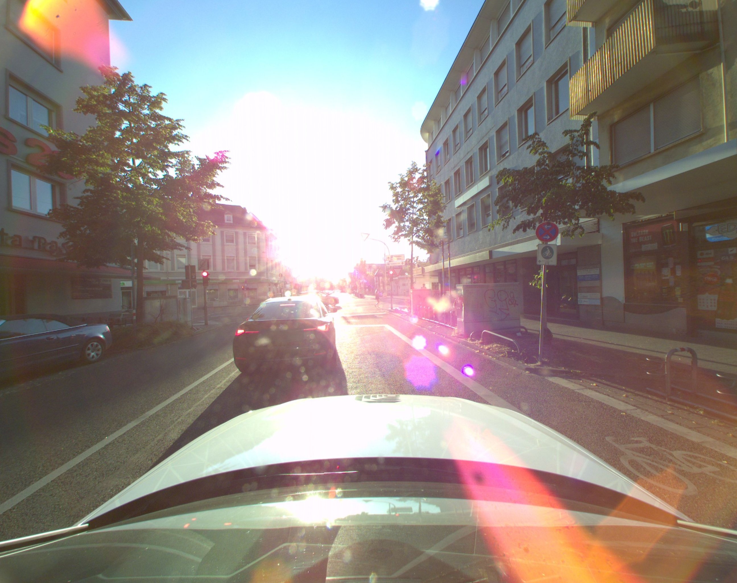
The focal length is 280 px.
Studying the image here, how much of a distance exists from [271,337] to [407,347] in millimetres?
3880

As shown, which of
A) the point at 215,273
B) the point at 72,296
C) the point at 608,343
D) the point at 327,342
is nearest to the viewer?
the point at 327,342

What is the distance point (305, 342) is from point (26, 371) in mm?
5883

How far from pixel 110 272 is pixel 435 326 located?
1386 cm

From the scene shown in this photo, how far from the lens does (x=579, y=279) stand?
10.1m

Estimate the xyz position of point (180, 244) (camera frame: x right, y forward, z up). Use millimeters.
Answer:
(-9145, 13041, 2125)

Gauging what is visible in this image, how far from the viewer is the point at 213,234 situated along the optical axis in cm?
1042

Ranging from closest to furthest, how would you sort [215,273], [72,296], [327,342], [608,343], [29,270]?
[327,342] < [608,343] < [29,270] < [72,296] < [215,273]

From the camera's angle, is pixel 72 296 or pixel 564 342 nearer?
pixel 564 342

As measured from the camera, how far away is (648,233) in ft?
26.1

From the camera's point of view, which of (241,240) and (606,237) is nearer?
(606,237)

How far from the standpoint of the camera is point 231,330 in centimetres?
1246

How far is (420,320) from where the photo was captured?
13.3 meters

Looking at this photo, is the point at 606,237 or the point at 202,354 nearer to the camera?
the point at 202,354

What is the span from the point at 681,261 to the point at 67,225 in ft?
61.8

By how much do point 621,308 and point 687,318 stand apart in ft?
5.62

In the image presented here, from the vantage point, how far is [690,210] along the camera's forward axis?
6715mm

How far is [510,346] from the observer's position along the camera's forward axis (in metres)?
6.65

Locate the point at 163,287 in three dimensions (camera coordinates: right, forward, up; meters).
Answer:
(-26.44, 34.66, 0.27)

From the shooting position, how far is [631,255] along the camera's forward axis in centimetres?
838

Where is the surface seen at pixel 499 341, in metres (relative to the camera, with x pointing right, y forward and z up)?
(3.28, 7.20, -1.33)

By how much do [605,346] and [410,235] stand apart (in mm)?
10834

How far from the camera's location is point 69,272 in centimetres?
931
